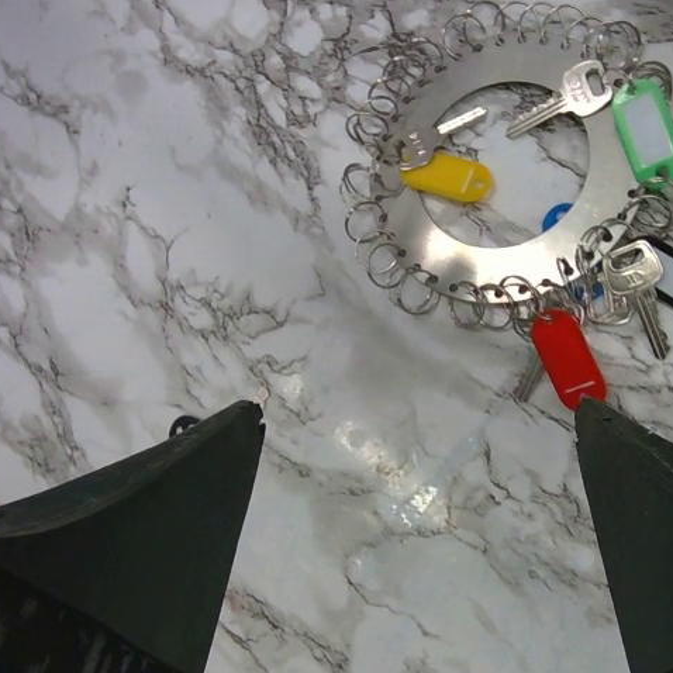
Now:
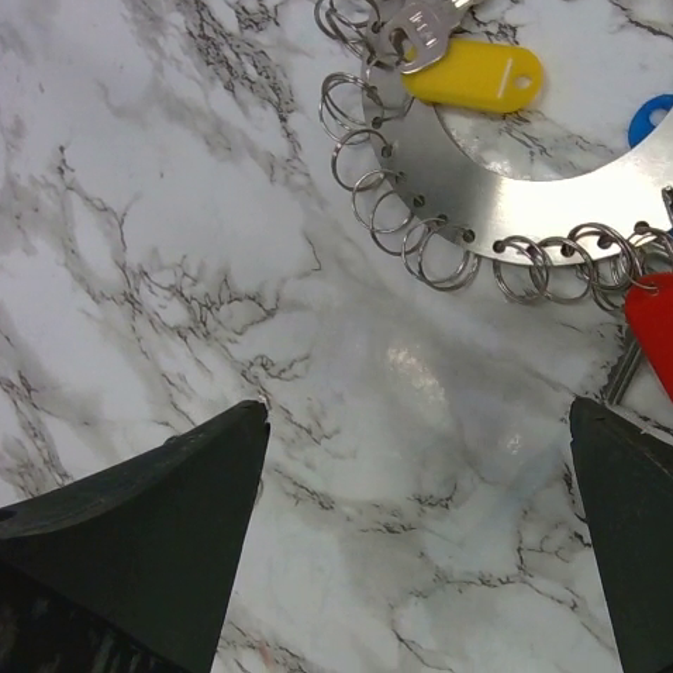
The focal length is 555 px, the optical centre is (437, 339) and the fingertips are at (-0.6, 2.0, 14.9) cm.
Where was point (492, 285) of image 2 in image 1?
[446, 314]
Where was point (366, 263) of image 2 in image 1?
[358, 293]
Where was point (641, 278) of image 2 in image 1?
[542, 312]
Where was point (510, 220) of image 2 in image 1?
[462, 271]
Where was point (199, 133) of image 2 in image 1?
[243, 189]
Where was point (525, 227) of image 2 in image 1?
[472, 276]
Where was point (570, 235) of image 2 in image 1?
[501, 283]
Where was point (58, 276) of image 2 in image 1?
[104, 284]
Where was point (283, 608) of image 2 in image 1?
[255, 561]
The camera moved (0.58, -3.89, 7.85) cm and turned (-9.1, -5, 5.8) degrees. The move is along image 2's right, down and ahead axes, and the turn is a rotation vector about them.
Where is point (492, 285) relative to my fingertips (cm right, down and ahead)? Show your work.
Same point in image 1: (446, 314)
Lens distortion: small
Corrected for the turn = (446, 314) rotated by (9.1, 5, -5.8) degrees = (488, 221)
Shift in y = 221 − 285 = -64 px
Pixels from centre = 221 − 339 = -118 px
Depth = (focal length × move down − pixels from centre × move ahead) ÷ shift = (555 × (-3.89) − (-118) × 7.85) ÷ (-64) = (-2158.95 − (-926.3)) ÷ (-64) = -1232.65 ÷ (-64) = 19.3 cm
Right of the camera = (x − centre x) × depth ÷ focal length = (492 − 437) × 19.3 ÷ 555 = 1.9 cm
Down from the camera = (y − centre y) × depth ÷ focal length = (285 − 339) × 19.3 ÷ 555 = -1.9 cm
Offset = (right, down, depth) − fingertips = (1.9, -1.9, 19.3) − (-0.6, 2.0, 14.9) = (2.5, -3.9, 4.4) cm
If I closed now, would that point be between the fingertips? no
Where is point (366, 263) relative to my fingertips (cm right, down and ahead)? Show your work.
Same point in image 1: (358, 293)
Lens distortion: small
Corrected for the turn = (358, 293) rotated by (9.1, 5, -5.8) degrees = (397, 209)
Shift in y = 209 − 263 = -54 px
Pixels from centre = 209 − 339 = -130 px
Depth = (focal length × move down − pixels from centre × move ahead) ÷ shift = (555 × (-3.89) − (-130) × 7.85) ÷ (-54) = (-2158.95 − (-1020.5)) ÷ (-54) = -1138.45 ÷ (-54) = 21.1 cm
Right of the camera = (x − centre x) × depth ÷ focal length = (366 − 437) × 21.1 ÷ 555 = -2.7 cm
Down from the camera = (y − centre y) × depth ÷ focal length = (263 − 339) × 21.1 ÷ 555 = -2.9 cm
Offset = (right, down, depth) − fingertips = (-2.7, -2.9, 21.1) − (-0.6, 2.0, 14.9) = (-2.1, -4.9, 6.2) cm
If I closed now, would that point be between the fingertips? no
